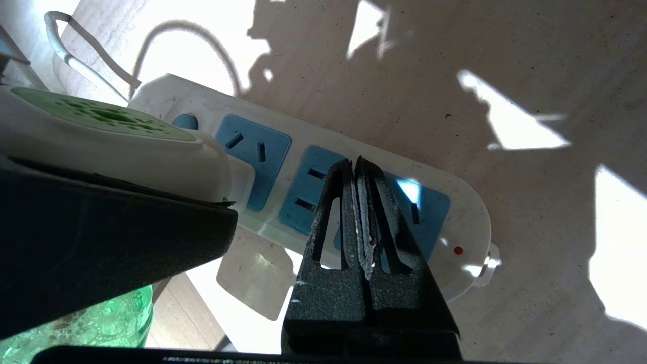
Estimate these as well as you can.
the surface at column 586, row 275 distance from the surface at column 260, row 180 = 13.3cm.
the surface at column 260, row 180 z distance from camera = 14.9cm.
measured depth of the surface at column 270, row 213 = 14.3cm.
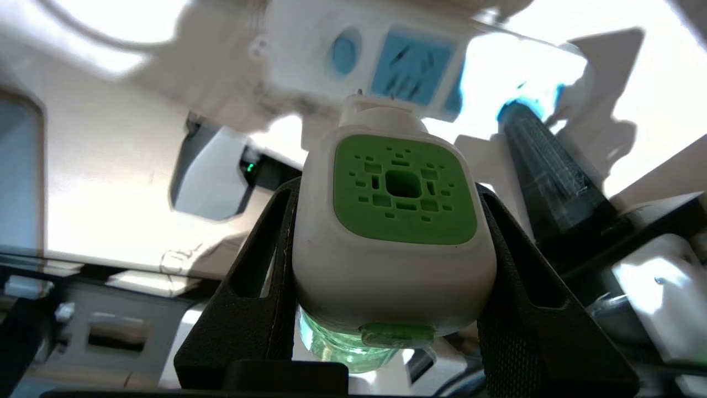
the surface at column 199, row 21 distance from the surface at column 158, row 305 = 27.5cm.
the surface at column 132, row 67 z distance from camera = 21.1cm.
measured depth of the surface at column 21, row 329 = 30.8cm.
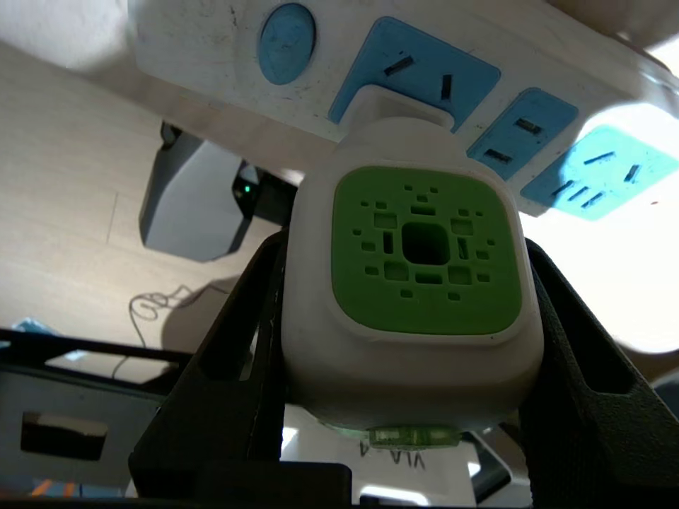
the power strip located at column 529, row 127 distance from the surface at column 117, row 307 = 158.6cm.
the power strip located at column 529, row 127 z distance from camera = 14.8cm.
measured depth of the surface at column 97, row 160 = 110.0cm.
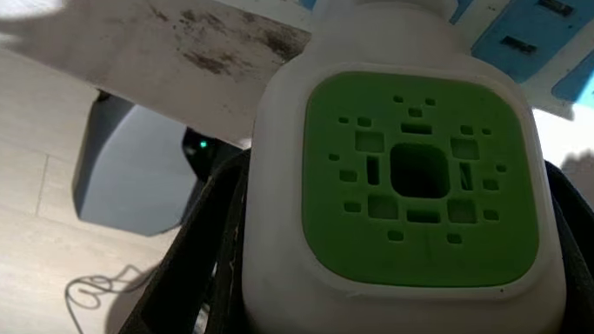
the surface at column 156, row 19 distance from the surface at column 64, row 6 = 2.7cm.
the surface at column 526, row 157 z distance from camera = 9.0cm.
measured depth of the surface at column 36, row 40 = 18.2cm.
